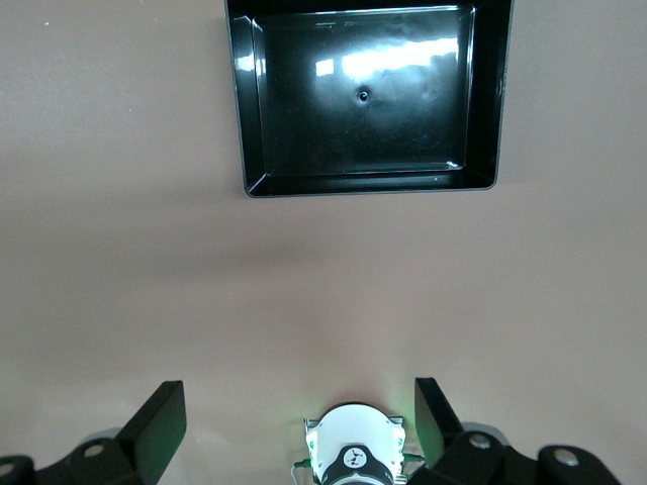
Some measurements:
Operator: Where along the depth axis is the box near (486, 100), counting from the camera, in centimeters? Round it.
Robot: Around 51 cm
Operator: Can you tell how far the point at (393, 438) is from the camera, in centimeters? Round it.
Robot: Around 71 cm
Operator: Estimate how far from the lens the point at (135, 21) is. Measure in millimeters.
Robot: Around 541 mm
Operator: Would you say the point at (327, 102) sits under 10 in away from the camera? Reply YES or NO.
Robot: NO
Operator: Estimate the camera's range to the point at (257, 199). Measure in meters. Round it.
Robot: Around 0.62 m
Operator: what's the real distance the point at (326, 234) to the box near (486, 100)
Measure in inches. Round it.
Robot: Around 12 in
